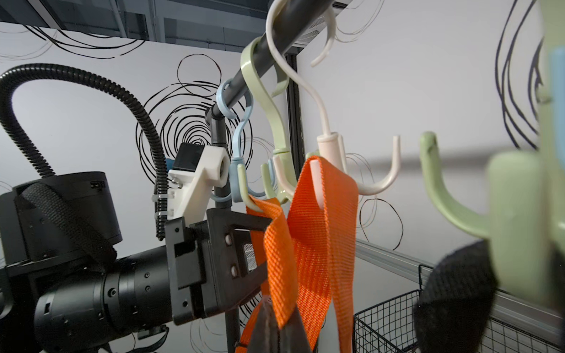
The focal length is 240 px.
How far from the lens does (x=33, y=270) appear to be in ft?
0.549

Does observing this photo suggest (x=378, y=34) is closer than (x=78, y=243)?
No

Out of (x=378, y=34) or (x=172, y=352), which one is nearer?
(x=378, y=34)

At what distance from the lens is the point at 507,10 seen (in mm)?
304

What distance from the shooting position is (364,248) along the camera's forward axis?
566mm

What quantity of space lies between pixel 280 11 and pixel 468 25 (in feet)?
1.137

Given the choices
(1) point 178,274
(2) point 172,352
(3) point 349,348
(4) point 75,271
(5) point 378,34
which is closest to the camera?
(3) point 349,348

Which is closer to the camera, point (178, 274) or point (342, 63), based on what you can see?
point (178, 274)

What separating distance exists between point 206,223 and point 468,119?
0.392 metres

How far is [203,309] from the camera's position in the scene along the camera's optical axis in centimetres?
15.3

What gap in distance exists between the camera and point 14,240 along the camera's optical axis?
169mm

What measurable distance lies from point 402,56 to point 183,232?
0.464 meters

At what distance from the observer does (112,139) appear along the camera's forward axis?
58.9 cm

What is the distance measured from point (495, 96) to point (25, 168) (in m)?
0.884

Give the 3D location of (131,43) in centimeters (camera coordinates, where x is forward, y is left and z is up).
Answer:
(60.7, 39.0, 32.0)

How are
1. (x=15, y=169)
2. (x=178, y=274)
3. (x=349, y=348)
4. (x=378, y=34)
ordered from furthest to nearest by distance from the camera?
(x=15, y=169), (x=378, y=34), (x=178, y=274), (x=349, y=348)

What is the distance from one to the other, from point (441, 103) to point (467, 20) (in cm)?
10.7

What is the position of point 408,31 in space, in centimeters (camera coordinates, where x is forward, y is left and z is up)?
(42.3, -22.0, 23.8)

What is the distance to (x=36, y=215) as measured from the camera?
0.543ft

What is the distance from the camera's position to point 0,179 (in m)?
0.501

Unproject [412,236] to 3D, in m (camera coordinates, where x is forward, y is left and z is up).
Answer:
(0.463, -0.250, -0.108)

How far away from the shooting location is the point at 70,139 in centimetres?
55.3

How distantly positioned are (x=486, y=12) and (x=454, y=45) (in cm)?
4.5
